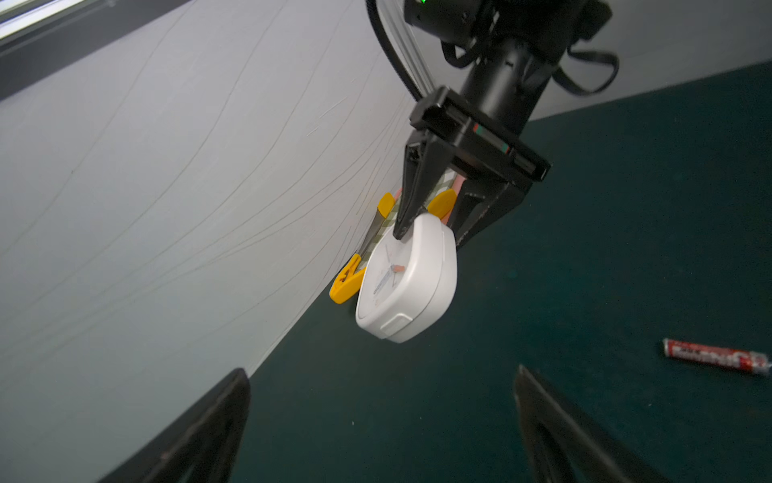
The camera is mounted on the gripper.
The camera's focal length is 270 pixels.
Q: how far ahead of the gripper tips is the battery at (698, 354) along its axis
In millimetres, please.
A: 78 mm
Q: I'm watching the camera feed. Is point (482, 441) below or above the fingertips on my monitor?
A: below
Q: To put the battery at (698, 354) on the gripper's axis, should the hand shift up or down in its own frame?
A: down
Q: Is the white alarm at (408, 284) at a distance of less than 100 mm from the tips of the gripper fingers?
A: yes
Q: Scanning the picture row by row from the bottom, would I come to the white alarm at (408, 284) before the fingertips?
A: no
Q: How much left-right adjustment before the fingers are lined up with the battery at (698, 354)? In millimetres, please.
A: right: 234 mm
